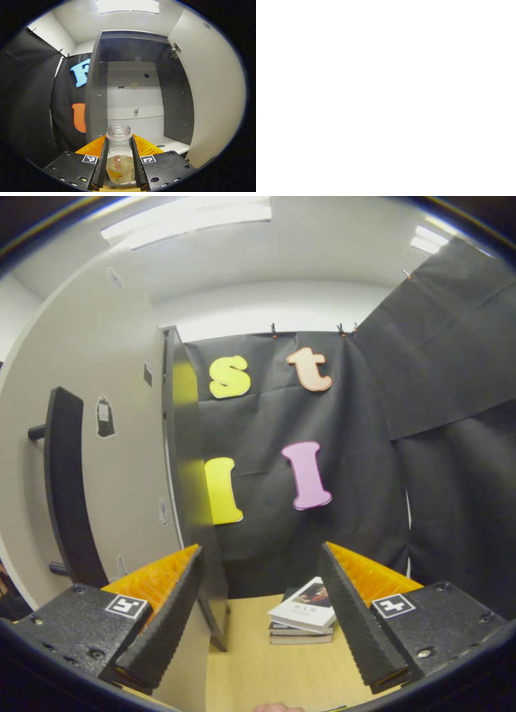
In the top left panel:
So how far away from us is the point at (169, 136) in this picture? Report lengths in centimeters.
Looks like 38.8 cm.
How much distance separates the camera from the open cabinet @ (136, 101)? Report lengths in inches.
18.8 in or so.
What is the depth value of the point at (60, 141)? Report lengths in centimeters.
Approximately 51.4 cm.
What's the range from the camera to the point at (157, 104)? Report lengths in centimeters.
The camera is 48.3 cm from the point at (157, 104).
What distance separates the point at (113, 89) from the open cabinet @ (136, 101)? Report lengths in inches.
Around 6.0 in.
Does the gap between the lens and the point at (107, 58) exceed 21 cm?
yes
